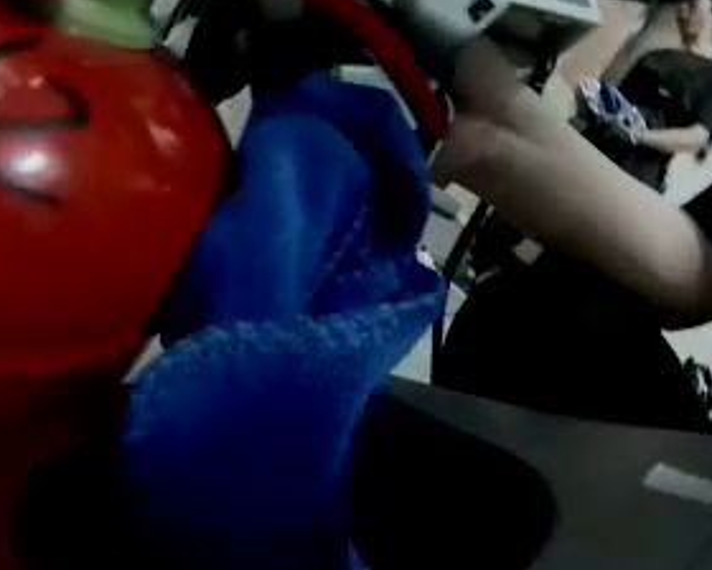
Question: Which is nearer to the camera, would you say: point [535, 128] or point [509, 6]? Answer in a sentence.
Answer: Measured from the camera, the closer of point [535, 128] and point [509, 6] is point [509, 6].

Question: What is the Euclidean distance between point [509, 6] and point [547, 184], in centimeters? Answer in a sentence.
Answer: The vector from point [509, 6] to point [547, 184] has a length of 8.6 cm.

Question: From the camera, how far is point [547, 184], in centimeters? Answer in a sentence.
Answer: Point [547, 184] has a depth from the camera of 17.9 cm.

Question: Tell me how far into the scene point [565, 156] sits, measured from the camera. [centimeters] Answer in a sentence.
Answer: Looking through the camera, point [565, 156] is about 17.4 cm away.

Question: How far does the camera sit from point [461, 36], in centimeters? Answer in a sentence.
Answer: The camera is separated from point [461, 36] by 12.6 cm.

